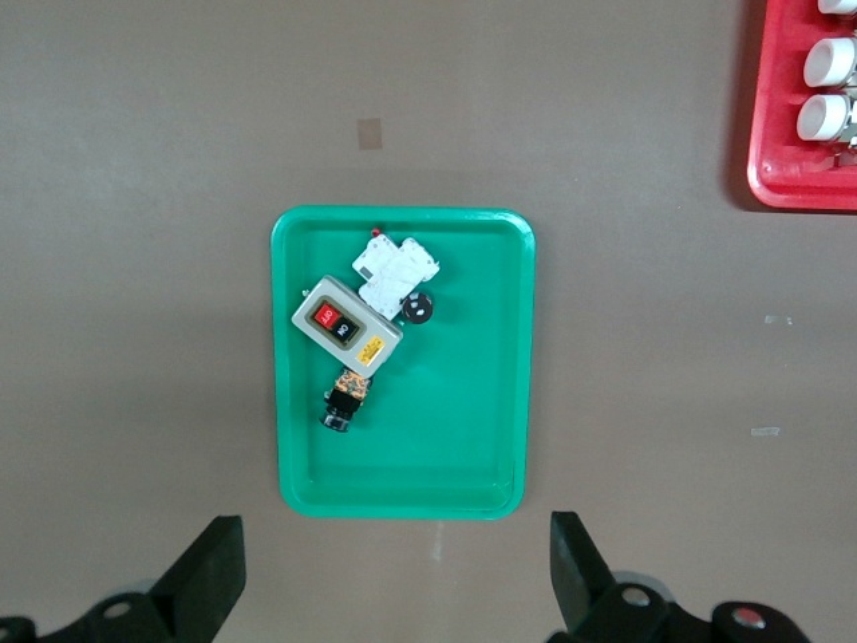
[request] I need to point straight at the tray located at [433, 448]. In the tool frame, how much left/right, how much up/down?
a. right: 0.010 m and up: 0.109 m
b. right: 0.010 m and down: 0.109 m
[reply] b
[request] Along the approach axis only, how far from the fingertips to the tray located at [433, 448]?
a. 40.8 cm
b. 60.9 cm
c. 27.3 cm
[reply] a
